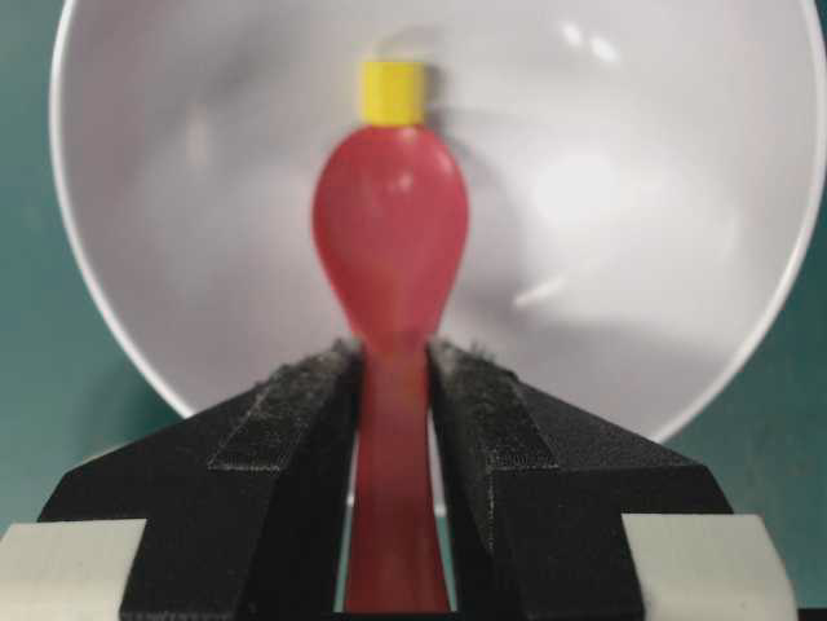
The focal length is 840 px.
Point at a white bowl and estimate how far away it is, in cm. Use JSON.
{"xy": [646, 259], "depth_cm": 20.9}
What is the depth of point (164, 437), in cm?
9.8
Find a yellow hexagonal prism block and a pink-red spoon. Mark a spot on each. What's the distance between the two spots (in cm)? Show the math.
Yellow hexagonal prism block: pixel (392, 92), depth ≈ 20.3 cm
Pink-red spoon: pixel (388, 220), depth ≈ 18.6 cm
Offset in the image plane ≈ 3.3 cm
Depth offset = 20.3 - 18.6 = 1.7 cm
Straight-line distance = sqrt(offset in the image plane^2 + depth offset^2) = sqrt(3.3^2 + 1.7^2) = 3.7 cm
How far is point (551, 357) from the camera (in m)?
0.213
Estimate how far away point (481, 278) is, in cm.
23.2
